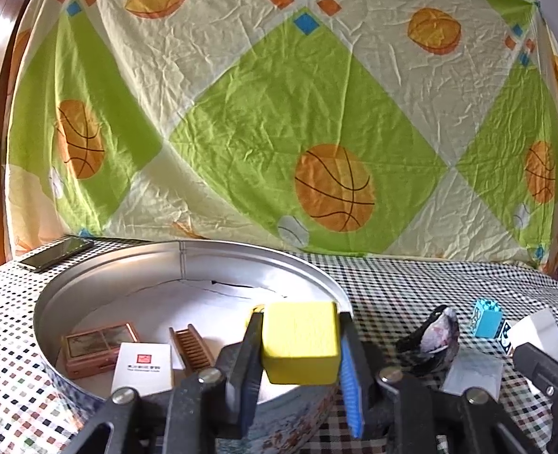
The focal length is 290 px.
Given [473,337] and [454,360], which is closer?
[454,360]

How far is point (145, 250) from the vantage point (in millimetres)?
328

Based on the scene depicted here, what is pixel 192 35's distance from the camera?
43.1 cm

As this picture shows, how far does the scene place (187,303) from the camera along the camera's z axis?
1.032 feet

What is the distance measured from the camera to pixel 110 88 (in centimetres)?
45.4

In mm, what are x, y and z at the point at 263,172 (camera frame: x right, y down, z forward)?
(-28, -96, 505)

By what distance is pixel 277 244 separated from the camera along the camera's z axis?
0.561 m

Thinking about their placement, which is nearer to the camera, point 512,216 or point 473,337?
point 473,337

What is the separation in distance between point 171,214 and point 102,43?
410 mm

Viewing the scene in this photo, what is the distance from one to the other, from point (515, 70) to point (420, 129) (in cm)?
36.3

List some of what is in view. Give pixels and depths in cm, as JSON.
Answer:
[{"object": "phone", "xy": [56, 253], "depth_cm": 40.6}, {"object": "small wooden box", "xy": [96, 346], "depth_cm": 18.9}, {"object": "round cookie tin", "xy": [72, 284], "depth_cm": 23.3}, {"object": "white card box", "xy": [143, 367], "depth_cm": 16.6}, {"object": "brown comb", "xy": [190, 346], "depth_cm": 22.0}, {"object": "yellow block", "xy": [300, 343], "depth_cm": 9.7}]

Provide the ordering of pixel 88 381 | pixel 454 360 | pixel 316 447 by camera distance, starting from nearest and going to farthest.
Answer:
pixel 316 447 → pixel 88 381 → pixel 454 360

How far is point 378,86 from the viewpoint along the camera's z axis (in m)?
0.467

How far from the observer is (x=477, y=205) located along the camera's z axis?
20.69 inches

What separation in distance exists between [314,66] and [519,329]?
1.610 ft

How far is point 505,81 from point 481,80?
0.086 m

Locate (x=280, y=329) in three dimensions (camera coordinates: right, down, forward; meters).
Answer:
(0.000, 0.038, 0.102)

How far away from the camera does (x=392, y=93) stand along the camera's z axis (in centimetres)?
47.1
